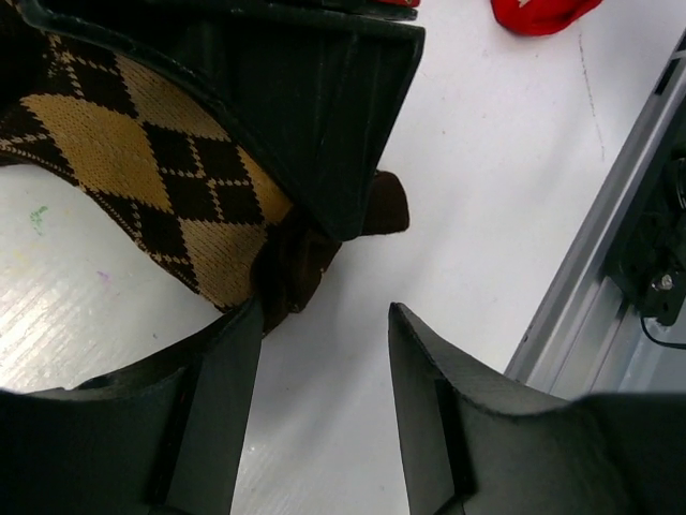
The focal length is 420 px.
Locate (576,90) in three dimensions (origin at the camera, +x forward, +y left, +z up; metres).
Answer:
(0.273, -0.154, 0.111)

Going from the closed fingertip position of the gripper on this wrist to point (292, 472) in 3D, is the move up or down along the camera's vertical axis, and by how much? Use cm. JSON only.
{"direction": "down", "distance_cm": 7.3}

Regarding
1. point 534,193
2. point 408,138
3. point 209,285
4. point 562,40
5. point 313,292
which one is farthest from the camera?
point 562,40

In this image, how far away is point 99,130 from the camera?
0.480 ft

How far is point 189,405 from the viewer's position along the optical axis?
80 millimetres

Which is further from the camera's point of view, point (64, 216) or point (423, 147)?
point (423, 147)

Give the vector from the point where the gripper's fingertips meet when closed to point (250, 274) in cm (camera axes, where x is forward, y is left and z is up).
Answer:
(2.0, 3.1, 1.2)

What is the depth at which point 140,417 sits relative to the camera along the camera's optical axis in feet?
0.202

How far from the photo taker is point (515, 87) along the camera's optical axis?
9.86 inches

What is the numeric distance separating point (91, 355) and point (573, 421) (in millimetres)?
162

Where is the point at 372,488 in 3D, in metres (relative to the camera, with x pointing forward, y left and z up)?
(0.193, -0.014, -0.106)

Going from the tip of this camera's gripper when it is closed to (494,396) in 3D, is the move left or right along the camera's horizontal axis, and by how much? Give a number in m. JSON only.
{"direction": "right", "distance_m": 0.031}

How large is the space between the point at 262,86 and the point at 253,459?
0.470ft

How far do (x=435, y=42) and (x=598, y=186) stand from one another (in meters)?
0.145

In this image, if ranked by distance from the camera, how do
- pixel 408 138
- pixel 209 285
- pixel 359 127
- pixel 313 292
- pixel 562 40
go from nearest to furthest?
1. pixel 359 127
2. pixel 209 285
3. pixel 313 292
4. pixel 408 138
5. pixel 562 40

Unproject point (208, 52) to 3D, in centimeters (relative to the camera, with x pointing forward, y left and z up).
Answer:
(10.0, 3.2, 5.0)

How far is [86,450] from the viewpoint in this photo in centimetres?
5.3

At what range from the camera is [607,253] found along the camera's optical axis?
26.9cm

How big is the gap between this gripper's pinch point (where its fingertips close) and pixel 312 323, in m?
0.040

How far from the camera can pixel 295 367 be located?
183mm

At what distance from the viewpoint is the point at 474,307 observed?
225 mm

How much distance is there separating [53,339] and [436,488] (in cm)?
14.1

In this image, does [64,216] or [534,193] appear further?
[534,193]

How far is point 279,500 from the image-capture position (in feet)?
0.575

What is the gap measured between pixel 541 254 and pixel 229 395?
20.7cm

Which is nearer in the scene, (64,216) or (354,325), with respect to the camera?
(64,216)

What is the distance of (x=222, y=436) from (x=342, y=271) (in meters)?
0.104
